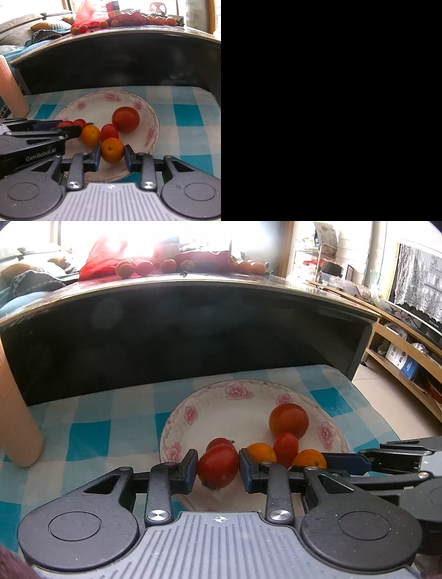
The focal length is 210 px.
For pixel (192,457) and pixel (124,341), which is farther from the camera?
=> pixel (124,341)
Give me the range from the camera to the red tomato near (218,468). Use cm. Number only.
=> 13.4
Is pixel (158,310) nearer to the camera than pixel (154,348), or the other way round?
=> pixel (158,310)
Judging from the image, how far is the red tomato near (218,468) from pixel (124,341)? Use cm. Number only.
=> 18.5
Is pixel (262,445) out past 30 centimetres from the camera? True or false?
=> false
Camera-wise, pixel (381,334) or pixel (133,549), which is closer?
=> pixel (133,549)
Distance of pixel (133,549) relative to pixel (262,445)? Use cm. Number only.
=> 14.3
I need the actual distance from pixel (154,348) to pixel (381,334), not the on-screen one. Use cm. Number only.
=> 126.9
